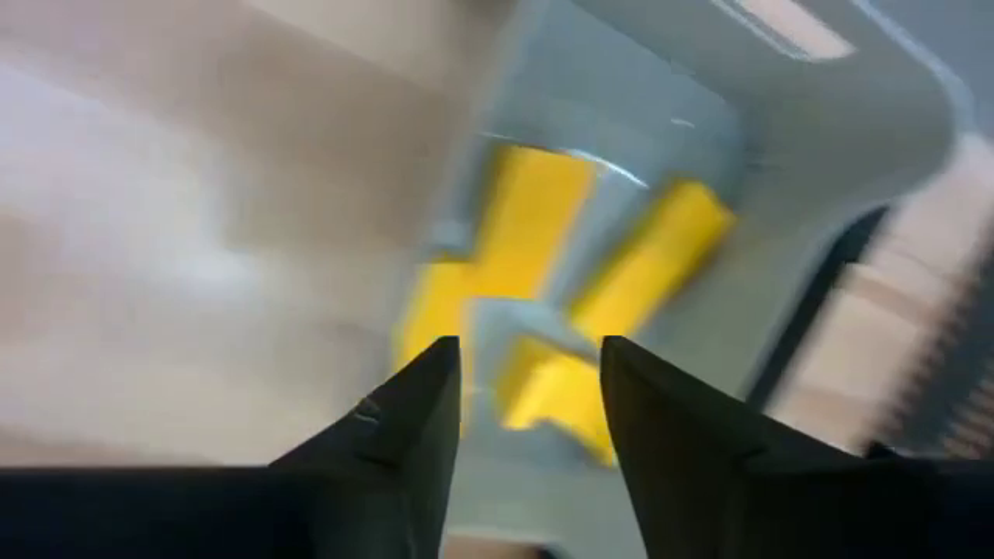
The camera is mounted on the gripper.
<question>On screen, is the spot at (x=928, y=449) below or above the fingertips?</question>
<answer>Below.</answer>
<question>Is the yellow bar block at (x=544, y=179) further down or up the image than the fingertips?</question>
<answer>Up.</answer>
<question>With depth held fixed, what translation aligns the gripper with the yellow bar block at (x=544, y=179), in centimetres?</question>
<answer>0.7 cm to the right, 2.4 cm up.</answer>
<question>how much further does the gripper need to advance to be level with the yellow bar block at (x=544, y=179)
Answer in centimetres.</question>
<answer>Around 9.0 cm.</answer>
